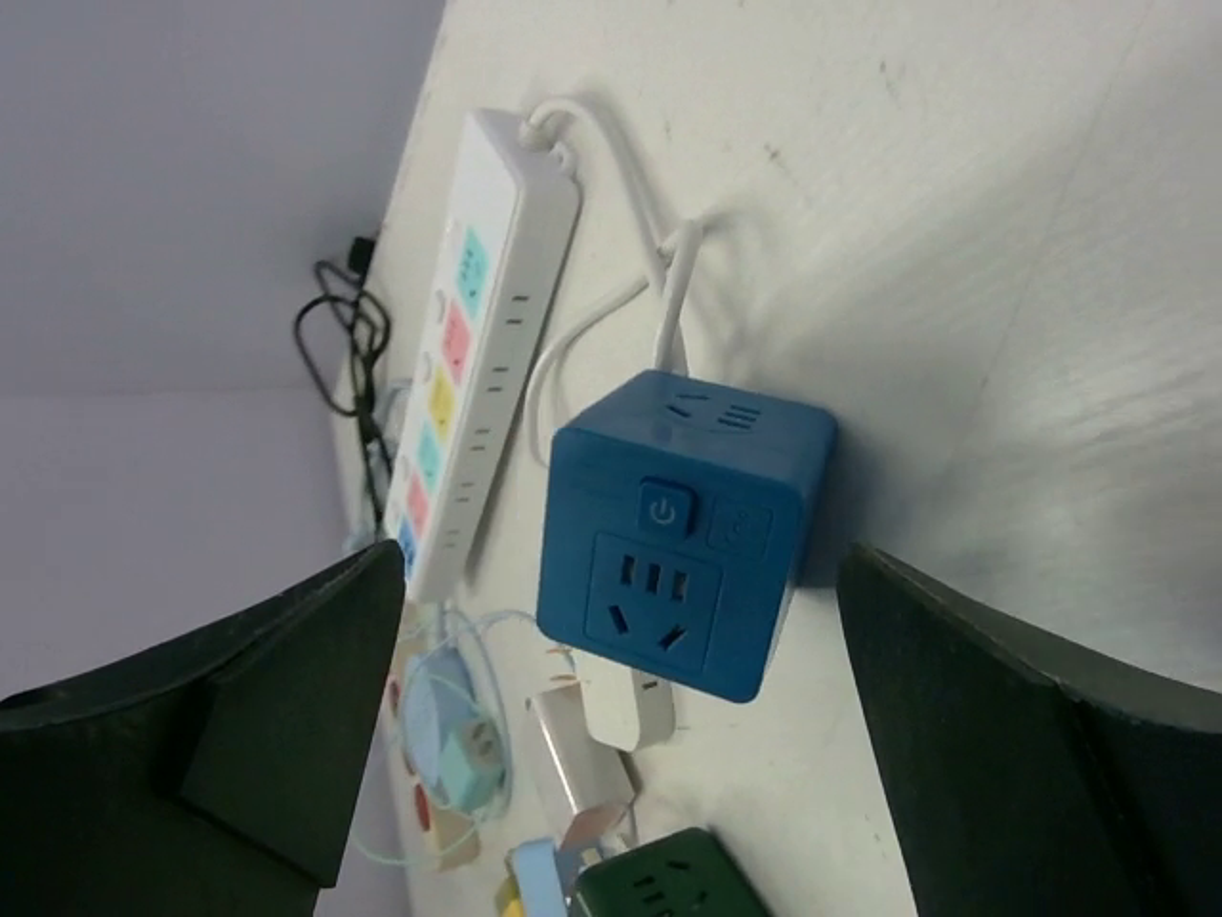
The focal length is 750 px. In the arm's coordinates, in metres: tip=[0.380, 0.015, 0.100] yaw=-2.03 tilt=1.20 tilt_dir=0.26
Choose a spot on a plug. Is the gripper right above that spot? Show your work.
Plug: at (684, 482)
Going straight down, the gripper lands at: (726, 547)
Offset right in the picture ≈ -0.006 m
Offset up in the picture ≈ 0.014 m
Picture right, in the arm's axes = (cos(yaw), sin(yaw)) = (cos(-2.03), sin(-2.03)) = (-0.443, -0.896)
Picture up, in the arm's axes = (-sin(yaw), cos(yaw)) = (0.896, -0.443)
Move = offset right × picture right + offset up × picture up = -0.006 × (-0.443, -0.896) + 0.014 × (0.896, -0.443) = (0.015, -0.001) m
Goal = tip + move = (0.380, 0.015) + (0.015, -0.001) = (0.395, 0.014) m
Length of the move = √(0.015² + (-0.001)²) = 0.015 m
Lined up (within 0.02 m)? 0.015 < 0.02, so yes
